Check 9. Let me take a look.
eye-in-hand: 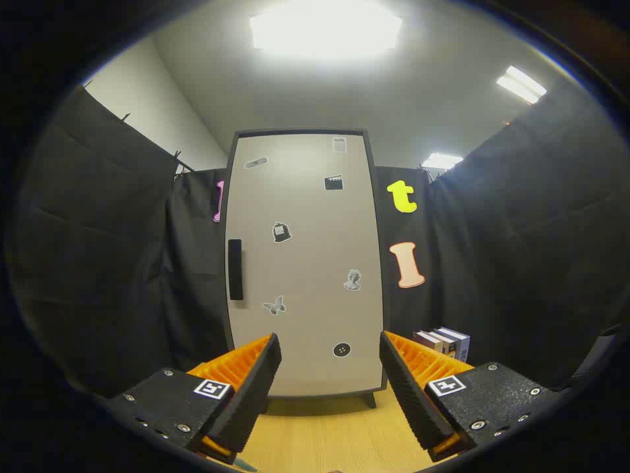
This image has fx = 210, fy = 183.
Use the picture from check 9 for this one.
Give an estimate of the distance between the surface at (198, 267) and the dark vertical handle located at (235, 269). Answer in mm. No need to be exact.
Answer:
about 939 mm
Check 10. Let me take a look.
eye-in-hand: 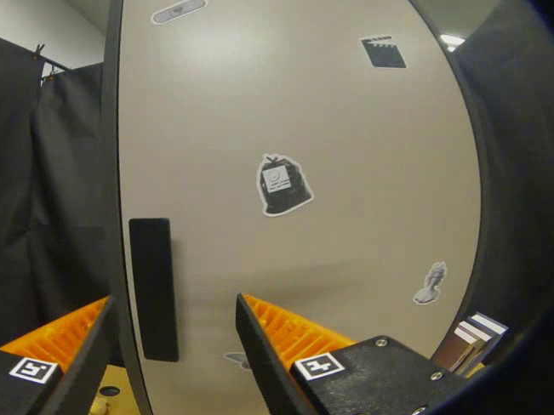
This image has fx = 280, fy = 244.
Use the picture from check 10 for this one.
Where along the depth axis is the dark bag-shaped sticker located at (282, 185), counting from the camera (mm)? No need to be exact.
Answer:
about 215 mm
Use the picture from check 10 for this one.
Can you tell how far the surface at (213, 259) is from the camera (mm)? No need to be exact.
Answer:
about 213 mm
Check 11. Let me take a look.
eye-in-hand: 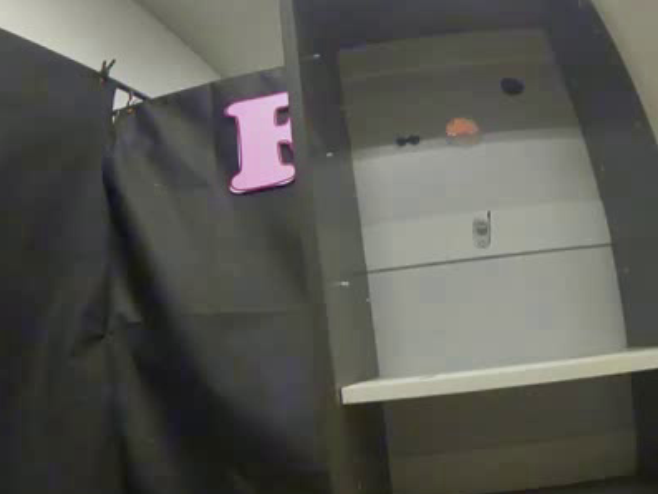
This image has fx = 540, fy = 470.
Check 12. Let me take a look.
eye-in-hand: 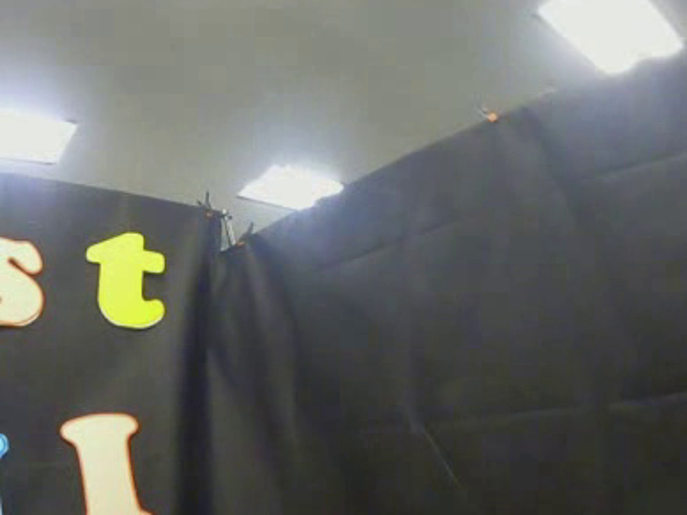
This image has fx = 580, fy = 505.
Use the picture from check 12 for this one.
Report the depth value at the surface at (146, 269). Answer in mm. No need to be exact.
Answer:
about 1434 mm
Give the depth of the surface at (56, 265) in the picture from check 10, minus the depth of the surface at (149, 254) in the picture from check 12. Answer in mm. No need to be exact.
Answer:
-639 mm
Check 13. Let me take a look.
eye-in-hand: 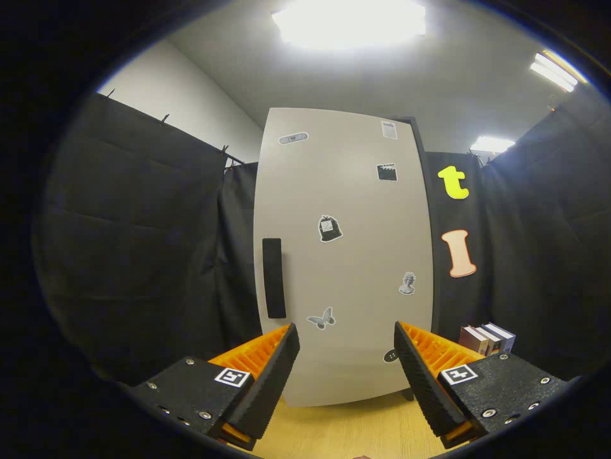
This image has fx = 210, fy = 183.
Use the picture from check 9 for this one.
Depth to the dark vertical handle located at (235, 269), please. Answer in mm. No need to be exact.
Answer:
about 428 mm
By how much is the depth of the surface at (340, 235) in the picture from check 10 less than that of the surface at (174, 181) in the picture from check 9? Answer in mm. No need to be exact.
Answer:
1132 mm
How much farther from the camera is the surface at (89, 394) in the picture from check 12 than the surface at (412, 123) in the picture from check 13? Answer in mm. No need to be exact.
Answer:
785 mm
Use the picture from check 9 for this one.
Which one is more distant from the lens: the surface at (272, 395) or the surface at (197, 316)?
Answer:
the surface at (197, 316)
